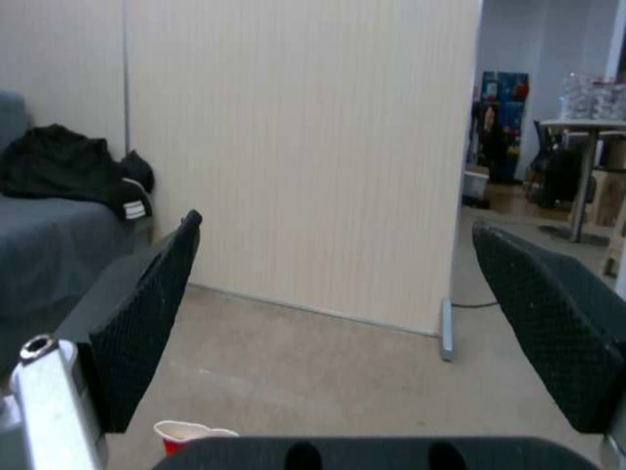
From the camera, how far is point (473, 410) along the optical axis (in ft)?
2.730

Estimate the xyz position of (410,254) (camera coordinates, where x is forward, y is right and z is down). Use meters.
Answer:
(1.136, 0.340, 0.052)

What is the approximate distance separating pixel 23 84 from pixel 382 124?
59.28 inches

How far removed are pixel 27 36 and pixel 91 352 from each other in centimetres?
179.9

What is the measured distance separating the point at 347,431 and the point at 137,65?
125.1 cm

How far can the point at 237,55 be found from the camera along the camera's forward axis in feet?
3.819

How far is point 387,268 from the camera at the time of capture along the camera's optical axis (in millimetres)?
1159

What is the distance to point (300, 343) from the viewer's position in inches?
40.95

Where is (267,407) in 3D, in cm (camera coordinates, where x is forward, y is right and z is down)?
(78.9, -11.8, 32.0)

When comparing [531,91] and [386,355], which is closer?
[386,355]

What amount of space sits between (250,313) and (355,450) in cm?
118.1

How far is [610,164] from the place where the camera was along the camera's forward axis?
11.067 ft

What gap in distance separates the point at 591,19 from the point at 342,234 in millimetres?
6485

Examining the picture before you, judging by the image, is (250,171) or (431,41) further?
(250,171)

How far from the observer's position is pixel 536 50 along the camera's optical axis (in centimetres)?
537.7

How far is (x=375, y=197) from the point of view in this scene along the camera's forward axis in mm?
1136

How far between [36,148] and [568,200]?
5.303 m

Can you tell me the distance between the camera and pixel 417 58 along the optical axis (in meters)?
1.049

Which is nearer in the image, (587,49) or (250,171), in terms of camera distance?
(250,171)

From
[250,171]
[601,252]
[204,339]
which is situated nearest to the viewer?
[204,339]

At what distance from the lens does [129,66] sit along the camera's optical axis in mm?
1253

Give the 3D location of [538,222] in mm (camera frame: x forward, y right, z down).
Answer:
(3252, 2293, -95)

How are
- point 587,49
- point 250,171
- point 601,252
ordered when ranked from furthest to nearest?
point 587,49 > point 601,252 > point 250,171
